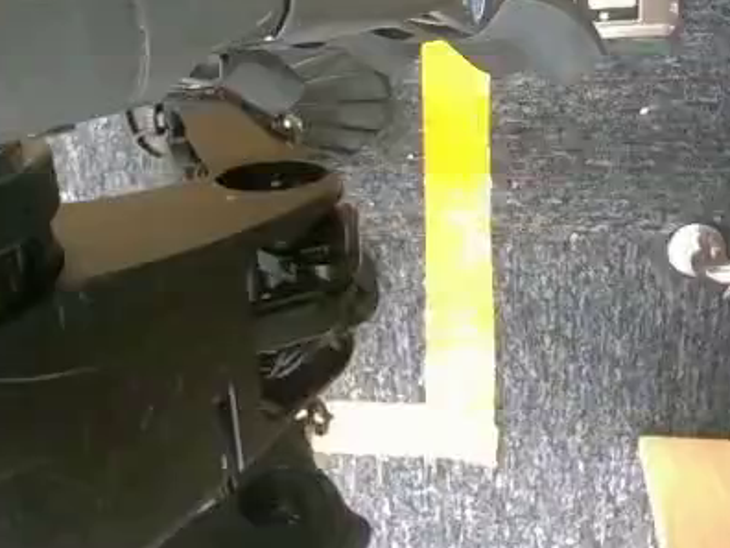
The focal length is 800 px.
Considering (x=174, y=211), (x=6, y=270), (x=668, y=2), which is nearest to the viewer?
(x=6, y=270)

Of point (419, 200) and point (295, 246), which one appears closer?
point (295, 246)

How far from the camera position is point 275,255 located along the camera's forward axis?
0.253 meters

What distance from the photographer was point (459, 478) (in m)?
0.577

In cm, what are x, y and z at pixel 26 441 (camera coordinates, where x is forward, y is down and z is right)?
(18.4, 3.7, -7.6)

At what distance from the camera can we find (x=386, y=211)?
0.533 m

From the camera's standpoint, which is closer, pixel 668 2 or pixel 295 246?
pixel 295 246

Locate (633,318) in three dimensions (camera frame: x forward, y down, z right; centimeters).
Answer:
(52.5, 2.9, 17.8)

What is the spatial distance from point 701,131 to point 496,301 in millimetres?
169

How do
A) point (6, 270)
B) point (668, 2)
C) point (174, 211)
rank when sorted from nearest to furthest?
point (6, 270)
point (174, 211)
point (668, 2)

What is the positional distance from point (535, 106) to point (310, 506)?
288 millimetres

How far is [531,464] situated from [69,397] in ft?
1.411

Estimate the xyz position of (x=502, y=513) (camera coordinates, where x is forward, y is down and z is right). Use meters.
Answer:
(0.579, 0.172, 0.100)

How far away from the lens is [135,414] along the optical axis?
8.25 inches

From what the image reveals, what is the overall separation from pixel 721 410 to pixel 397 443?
0.224 meters

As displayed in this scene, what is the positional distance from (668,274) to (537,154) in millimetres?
117

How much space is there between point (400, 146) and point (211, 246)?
1.016 feet

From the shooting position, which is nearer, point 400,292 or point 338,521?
point 338,521

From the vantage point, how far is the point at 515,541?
0.584 meters

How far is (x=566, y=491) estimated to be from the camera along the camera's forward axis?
0.567 metres

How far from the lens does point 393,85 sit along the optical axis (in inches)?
19.89

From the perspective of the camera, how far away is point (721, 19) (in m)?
0.463

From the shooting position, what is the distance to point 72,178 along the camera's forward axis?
55.9 cm
